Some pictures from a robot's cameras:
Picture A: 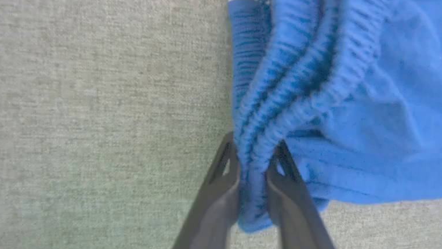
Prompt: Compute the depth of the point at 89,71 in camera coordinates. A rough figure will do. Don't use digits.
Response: One hundred ten millimetres.

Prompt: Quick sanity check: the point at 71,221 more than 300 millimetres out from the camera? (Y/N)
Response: N.

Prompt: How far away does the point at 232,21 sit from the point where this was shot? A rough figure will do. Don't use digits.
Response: One hundred eight millimetres.

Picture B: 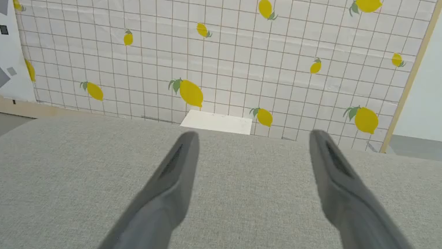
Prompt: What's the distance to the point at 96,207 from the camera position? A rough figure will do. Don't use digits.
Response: Two hundred eighty-three millimetres.

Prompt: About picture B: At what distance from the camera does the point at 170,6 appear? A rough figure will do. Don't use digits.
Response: Eight hundred twenty-two millimetres.

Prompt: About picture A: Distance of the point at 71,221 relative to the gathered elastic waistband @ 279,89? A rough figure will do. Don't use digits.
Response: Ninety-six millimetres.

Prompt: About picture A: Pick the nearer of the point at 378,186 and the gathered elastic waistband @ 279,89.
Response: The gathered elastic waistband @ 279,89.

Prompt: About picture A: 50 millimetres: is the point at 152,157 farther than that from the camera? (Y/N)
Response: Y.

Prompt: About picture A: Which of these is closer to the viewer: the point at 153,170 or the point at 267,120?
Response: The point at 267,120.

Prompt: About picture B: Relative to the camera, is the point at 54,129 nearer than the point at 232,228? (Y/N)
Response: N.

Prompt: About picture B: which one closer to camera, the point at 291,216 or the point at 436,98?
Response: The point at 291,216.

